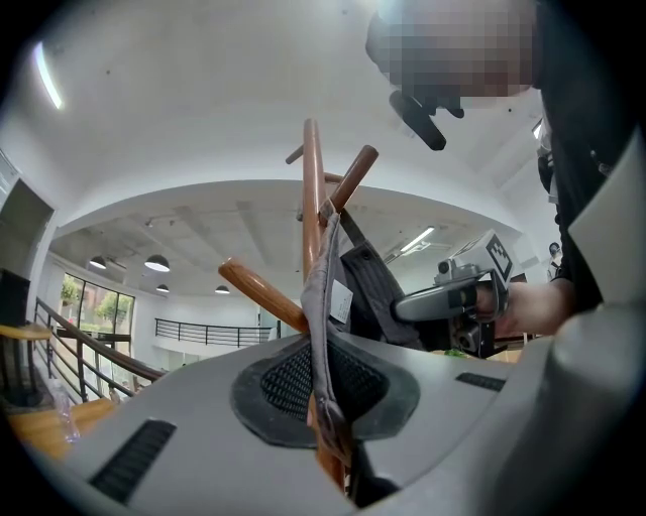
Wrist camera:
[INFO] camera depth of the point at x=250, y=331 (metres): 5.62
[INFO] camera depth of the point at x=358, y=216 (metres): 3.25
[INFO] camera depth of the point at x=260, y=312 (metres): 6.02
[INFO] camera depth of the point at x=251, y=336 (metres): 5.57
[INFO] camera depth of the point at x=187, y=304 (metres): 5.19
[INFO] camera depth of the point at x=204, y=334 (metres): 5.09
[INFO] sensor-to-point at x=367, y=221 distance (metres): 3.43
